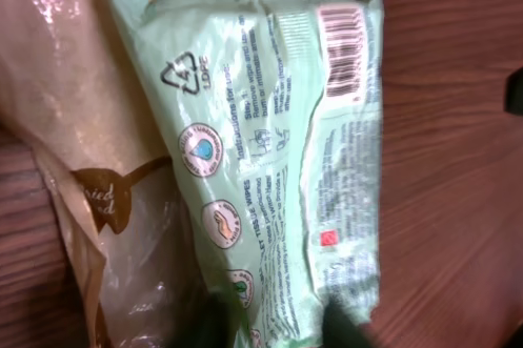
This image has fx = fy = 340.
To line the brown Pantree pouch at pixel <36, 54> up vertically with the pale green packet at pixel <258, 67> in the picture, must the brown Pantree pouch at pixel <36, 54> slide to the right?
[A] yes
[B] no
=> [A]
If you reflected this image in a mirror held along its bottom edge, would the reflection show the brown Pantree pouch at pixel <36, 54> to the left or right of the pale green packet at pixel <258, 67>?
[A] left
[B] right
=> [A]
